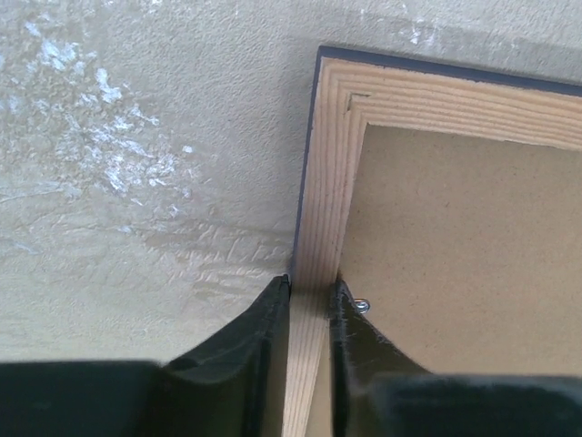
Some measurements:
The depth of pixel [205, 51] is 4.5 inches.
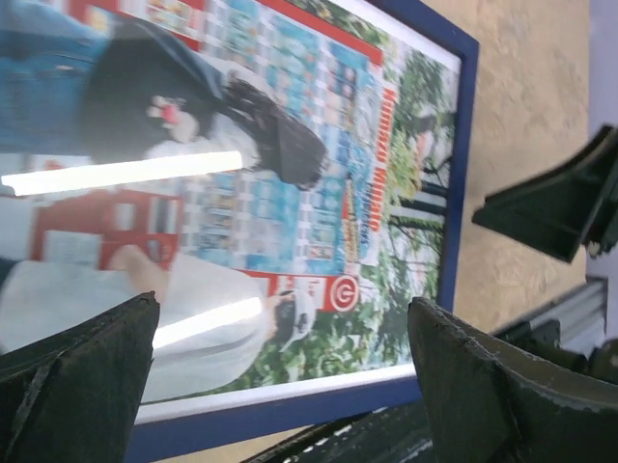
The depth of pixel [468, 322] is 17.6 inches.
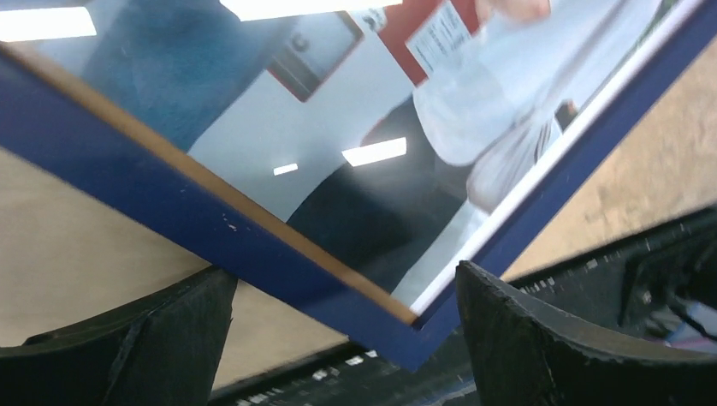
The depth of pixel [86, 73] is 4.2 inches.
